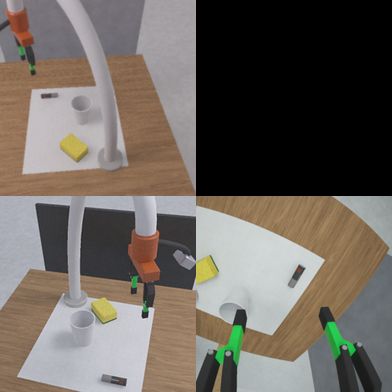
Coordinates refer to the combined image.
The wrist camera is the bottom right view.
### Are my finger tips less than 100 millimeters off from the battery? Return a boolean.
False

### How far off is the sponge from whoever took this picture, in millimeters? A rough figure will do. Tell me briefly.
The depth of the sponge is 321 millimeters.

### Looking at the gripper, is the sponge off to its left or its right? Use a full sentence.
The side of the gripper that the sponge is on is the left.

